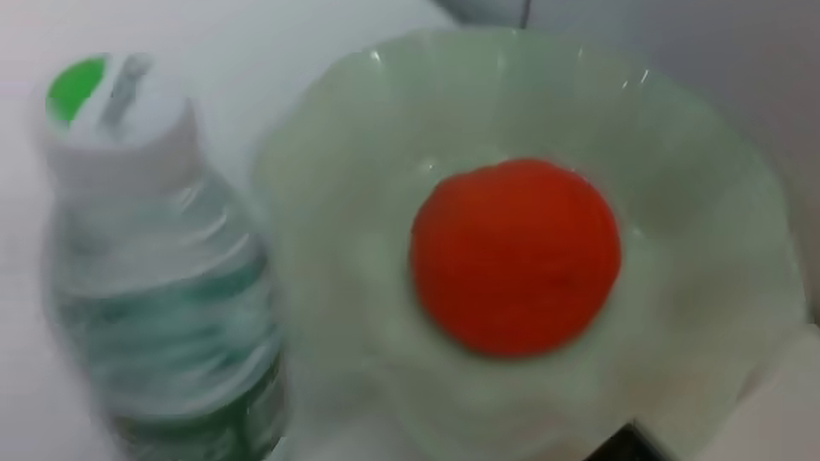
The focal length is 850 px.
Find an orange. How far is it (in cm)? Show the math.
Position in the image: (518, 253)
Opposite edges: (413, 273), (618, 244)
Size in the image = √((618 − 413)² + (273 − 244)²) = 207 px
Physical size ≈ 8.0 cm
Distance from the camera = focal length × physical size ÷ size in the image = 850 × 8.0 ÷ 207 = 32.9 cm
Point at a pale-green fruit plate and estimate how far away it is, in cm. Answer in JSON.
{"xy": [709, 156], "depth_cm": 38.0}
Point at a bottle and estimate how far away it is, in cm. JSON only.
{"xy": [163, 296], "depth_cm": 22.0}
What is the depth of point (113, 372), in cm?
23.4
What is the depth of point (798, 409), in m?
0.361
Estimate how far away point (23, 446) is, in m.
0.310
